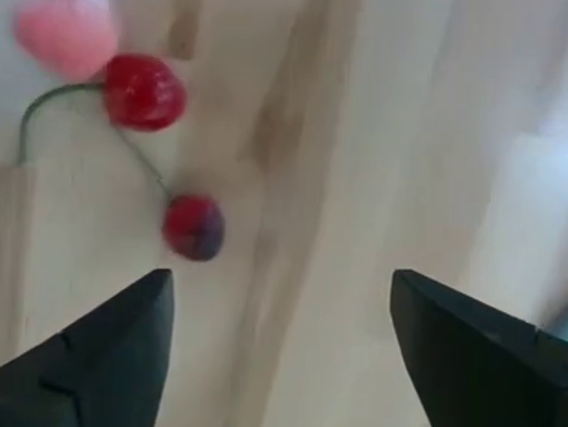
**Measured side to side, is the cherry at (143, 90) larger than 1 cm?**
Yes

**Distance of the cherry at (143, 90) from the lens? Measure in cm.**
14.2 cm

